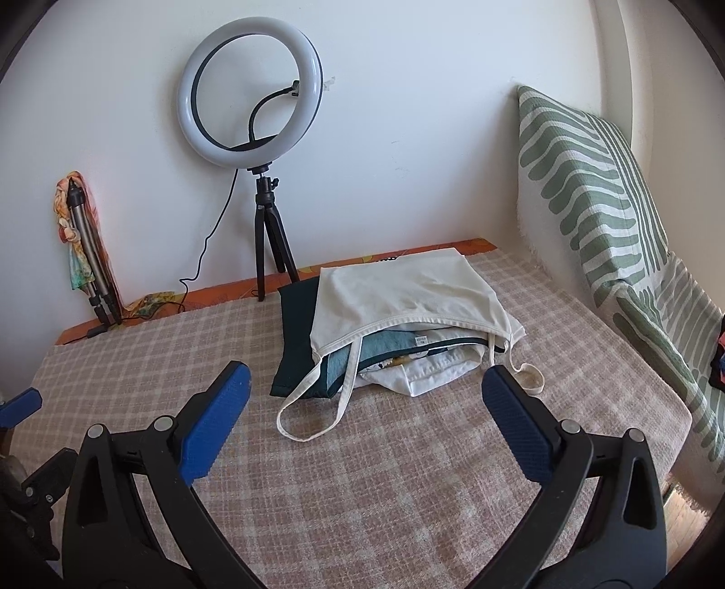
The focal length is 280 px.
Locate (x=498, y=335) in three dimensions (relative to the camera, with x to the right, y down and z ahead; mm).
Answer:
(157, 58, 297)

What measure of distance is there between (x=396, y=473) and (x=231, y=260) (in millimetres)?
471

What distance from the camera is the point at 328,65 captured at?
0.373m

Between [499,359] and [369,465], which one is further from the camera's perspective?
[499,359]

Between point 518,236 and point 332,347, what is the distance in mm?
663

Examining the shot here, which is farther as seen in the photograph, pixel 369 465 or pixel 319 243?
pixel 319 243

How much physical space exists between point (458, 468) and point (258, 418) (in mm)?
216

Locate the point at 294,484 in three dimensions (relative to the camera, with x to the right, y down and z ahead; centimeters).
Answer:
(-6.5, 18.6, 20.7)

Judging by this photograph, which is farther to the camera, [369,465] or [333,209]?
[333,209]

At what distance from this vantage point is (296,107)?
0.317m

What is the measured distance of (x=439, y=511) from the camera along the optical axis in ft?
0.580

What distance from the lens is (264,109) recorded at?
38.3 cm

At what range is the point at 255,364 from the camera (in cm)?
33.9

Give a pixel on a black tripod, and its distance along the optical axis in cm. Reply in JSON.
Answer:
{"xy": [263, 192], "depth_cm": 40.7}

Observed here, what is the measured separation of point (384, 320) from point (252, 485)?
0.749 ft

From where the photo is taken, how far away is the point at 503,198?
624 mm

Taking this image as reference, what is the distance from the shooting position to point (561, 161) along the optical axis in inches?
17.22

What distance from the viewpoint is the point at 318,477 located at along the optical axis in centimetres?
21.5
